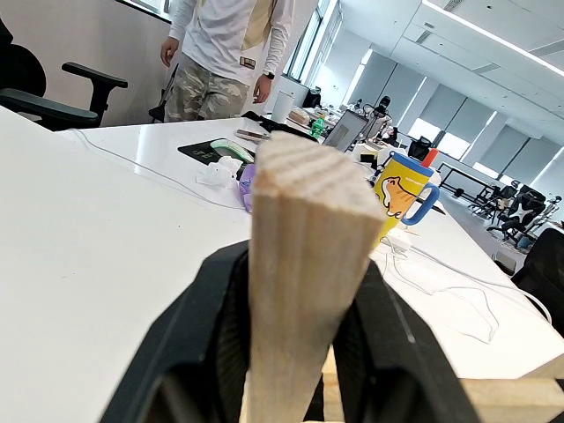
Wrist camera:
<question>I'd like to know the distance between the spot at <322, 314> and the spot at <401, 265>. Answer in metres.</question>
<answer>0.544</answer>
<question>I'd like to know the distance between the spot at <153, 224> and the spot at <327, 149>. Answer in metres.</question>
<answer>0.330</answer>
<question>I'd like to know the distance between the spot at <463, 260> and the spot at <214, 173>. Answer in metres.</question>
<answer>0.694</answer>
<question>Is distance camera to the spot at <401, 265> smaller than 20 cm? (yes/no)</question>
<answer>No.</answer>
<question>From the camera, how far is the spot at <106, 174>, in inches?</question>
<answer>15.6</answer>
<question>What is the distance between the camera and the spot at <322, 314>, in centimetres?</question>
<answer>6.5</answer>
